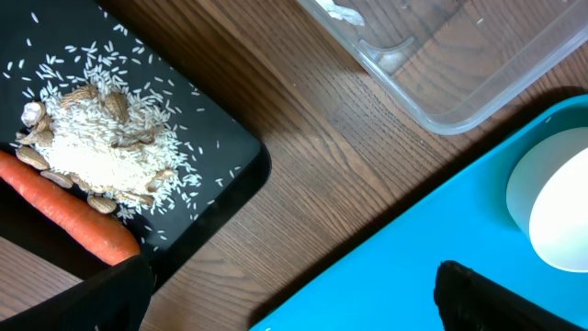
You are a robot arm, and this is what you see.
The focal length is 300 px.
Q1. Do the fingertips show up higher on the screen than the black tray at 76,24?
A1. Nope.

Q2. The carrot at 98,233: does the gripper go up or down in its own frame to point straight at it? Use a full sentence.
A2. In the gripper frame, pointing straight at the carrot at 98,233 requires the gripper to move down.

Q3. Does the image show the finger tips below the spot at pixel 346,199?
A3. Yep.

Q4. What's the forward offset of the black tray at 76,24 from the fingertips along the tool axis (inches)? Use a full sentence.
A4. The along-axis distance from the fingertips to the black tray at 76,24 works out to 5.9 inches.

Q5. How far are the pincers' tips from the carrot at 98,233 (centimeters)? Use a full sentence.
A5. The carrot at 98,233 lies roughly 21.5 centimeters from the fingertips.

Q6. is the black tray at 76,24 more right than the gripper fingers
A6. Nope.

